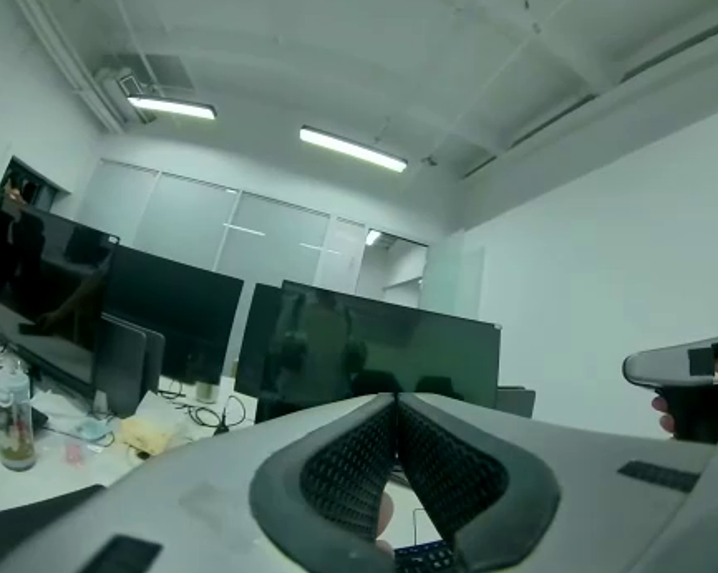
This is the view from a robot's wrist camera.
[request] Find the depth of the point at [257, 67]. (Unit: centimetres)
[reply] 204.0 centimetres
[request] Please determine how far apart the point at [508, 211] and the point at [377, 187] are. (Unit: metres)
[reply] 1.682 metres
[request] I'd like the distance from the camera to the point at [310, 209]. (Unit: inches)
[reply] 117.3 inches
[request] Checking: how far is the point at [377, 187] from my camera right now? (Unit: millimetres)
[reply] 3169 millimetres
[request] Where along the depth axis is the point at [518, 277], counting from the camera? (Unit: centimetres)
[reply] 192.5 centimetres
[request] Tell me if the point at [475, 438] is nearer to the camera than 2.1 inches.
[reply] no
